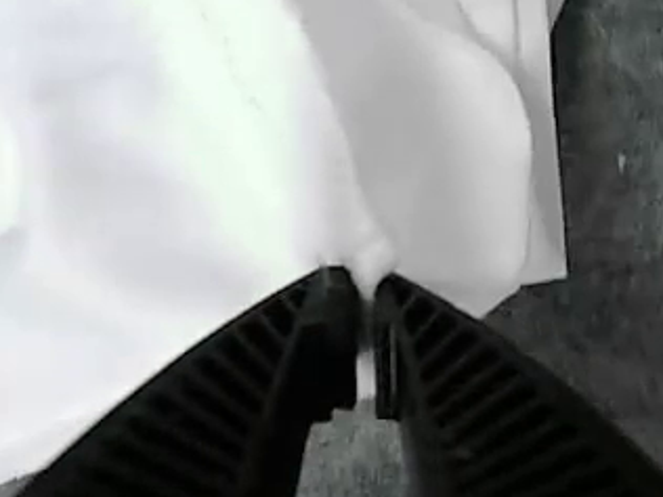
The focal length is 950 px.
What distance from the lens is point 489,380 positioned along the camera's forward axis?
106mm

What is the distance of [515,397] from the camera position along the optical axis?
0.103 metres

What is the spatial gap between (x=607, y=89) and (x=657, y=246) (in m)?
0.039

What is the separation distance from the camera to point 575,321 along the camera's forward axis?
0.714 ft

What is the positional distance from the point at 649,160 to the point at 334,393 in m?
0.110

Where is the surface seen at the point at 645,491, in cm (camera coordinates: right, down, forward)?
(2.9, 2.2, 8.9)

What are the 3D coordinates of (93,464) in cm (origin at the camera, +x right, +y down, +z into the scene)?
(-2.3, 2.0, 9.6)

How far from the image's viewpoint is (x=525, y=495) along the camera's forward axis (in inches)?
3.55

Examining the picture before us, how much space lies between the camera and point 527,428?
0.323ft

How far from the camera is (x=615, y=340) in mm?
220

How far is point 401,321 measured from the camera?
0.119 m

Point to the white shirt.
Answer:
(66,68)

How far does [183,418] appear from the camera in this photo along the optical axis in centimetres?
10.1
